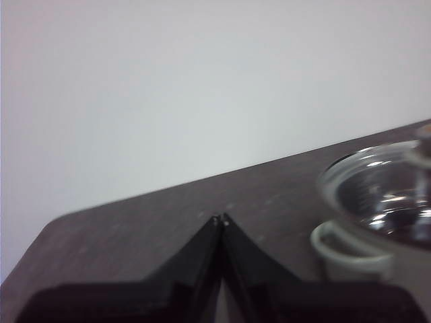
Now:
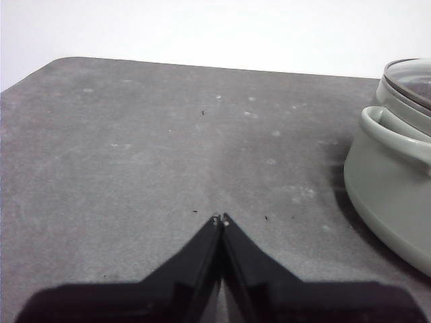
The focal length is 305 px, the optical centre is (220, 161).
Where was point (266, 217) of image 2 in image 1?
out of view
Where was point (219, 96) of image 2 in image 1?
[201, 214]
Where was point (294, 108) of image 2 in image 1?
[269, 203]
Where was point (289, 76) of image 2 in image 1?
[256, 169]
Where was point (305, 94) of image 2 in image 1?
[275, 184]
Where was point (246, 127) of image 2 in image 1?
hidden
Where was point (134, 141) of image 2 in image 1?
hidden
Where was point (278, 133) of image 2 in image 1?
[261, 238]
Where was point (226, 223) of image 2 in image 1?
on the gripper
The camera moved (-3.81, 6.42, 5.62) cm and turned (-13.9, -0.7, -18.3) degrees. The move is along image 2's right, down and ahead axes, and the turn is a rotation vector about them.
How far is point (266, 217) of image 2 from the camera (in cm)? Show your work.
Match in image 1: out of view, so can't triangulate
Depth ≈ 31.3 cm
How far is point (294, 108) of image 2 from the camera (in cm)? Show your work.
Match in image 1: (269, 203)
Lens distortion: small
Corrected for the turn = (269, 203) rotated by (13.9, 0.7, 18.3) degrees = (268, 144)
Disparity in y = 144 − 108 = 36 px
Pixels from centre = 144 − 161 = -17 px
Depth = (focal length × move down − pixels from centre × move ahead) / disparity = (305 × 6.42 − (-17) × 5.62) / 36 = (1958.1 − (-95.54)) / 36 = 2053.64 / 36 = 57.0 cm
